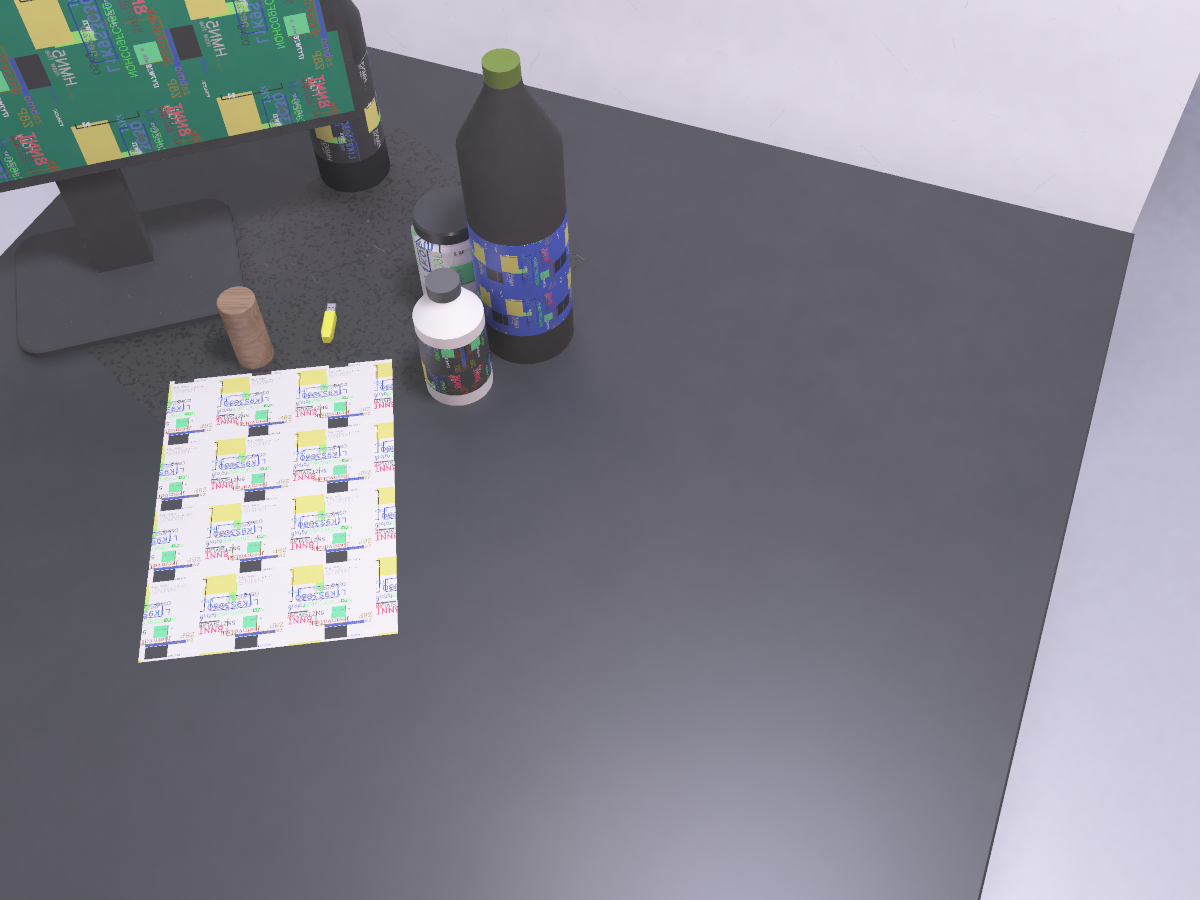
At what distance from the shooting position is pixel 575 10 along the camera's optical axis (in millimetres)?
1511

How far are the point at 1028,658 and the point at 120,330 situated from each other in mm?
881

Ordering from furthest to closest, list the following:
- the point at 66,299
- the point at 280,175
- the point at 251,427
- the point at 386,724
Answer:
the point at 280,175
the point at 66,299
the point at 251,427
the point at 386,724

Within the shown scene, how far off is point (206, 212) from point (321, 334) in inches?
8.86

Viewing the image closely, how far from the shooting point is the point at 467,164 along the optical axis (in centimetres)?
103.4

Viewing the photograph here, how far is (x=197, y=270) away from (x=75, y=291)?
0.394 ft

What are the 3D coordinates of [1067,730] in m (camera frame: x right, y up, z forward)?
(0.650, -0.390, 1.777)

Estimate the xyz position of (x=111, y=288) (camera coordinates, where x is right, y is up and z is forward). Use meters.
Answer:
(-0.486, 0.161, 1.271)

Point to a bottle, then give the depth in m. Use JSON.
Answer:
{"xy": [516, 215], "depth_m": 1.060}

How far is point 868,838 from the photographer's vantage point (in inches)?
36.78

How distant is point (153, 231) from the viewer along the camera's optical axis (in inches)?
51.90

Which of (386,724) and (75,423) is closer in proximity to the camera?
(386,724)

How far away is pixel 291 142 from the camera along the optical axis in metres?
1.412

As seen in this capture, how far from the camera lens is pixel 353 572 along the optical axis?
3.542ft

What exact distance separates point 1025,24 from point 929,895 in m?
0.872

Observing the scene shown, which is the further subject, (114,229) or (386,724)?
(114,229)

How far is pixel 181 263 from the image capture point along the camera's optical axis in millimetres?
1290

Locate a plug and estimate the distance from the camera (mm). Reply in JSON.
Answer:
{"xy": [329, 323], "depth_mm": 1232}

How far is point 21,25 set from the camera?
105.2 centimetres
